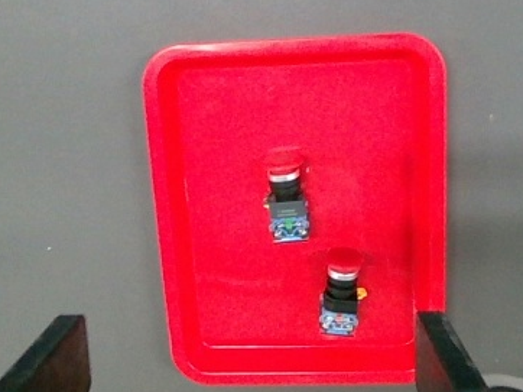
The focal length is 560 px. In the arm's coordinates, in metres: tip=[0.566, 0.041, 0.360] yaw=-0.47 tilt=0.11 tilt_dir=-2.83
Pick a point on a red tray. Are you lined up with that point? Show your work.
Red tray: at (182, 220)
Where the gripper would land: (308, 139)
Offset right in the picture ≈ -0.124 m
Offset up in the picture ≈ -0.079 m
Picture right, in the arm's axes = (cos(yaw), sin(yaw)) = (cos(-0.47), sin(-0.47)) = (0.892, -0.453)
Picture up, in the arm's axes = (-sin(yaw), cos(yaw)) = (0.453, 0.892)
Move = offset right × picture right + offset up × picture up = -0.124 × (0.892, -0.453) + (-0.079) × (0.453, 0.892) = (-0.146, -0.014) m
New position = tip + move = (0.566, 0.041) + (-0.146, -0.014) = (0.420, 0.027) m
Length of the move = √((-0.146)² + (-0.014)²) = 0.147 m
Lined up (within 0.02 m)? 0.147 ≥ 0.02, so no
